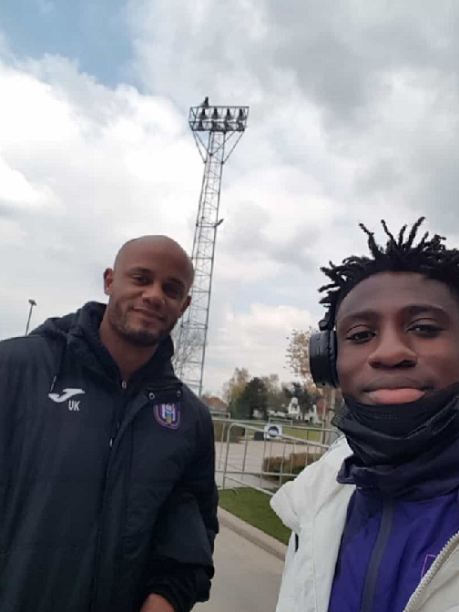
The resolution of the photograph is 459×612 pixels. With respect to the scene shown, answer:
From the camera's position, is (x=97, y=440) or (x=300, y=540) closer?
(x=300, y=540)

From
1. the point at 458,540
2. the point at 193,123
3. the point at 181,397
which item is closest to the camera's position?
the point at 458,540

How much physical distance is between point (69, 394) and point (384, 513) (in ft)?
3.30

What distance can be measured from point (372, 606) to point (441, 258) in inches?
34.6

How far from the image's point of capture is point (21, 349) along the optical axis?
1651 mm

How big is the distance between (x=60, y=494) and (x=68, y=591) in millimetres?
266

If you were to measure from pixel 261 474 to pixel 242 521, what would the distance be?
184cm

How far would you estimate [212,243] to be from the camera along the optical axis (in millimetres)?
28292

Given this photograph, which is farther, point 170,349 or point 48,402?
point 170,349

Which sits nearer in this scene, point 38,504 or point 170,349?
point 38,504

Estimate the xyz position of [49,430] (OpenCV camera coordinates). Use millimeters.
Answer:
(-549, 381, 1523)

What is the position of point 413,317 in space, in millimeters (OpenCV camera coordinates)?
(467, 29, 1244)

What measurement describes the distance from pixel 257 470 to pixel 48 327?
934 centimetres

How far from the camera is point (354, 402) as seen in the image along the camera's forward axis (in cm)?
126

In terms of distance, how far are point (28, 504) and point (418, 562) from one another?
1.07 metres

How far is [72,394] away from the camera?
63.1 inches

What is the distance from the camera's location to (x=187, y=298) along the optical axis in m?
2.02

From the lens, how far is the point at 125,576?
1471 mm

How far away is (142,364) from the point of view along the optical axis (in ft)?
5.94

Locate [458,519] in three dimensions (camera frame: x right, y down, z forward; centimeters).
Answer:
(51, 48, 108)

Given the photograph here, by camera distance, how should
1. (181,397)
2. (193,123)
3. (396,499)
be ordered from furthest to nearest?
(193,123), (181,397), (396,499)

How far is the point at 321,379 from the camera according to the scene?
5.13 feet

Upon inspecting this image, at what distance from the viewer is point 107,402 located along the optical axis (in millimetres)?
1630
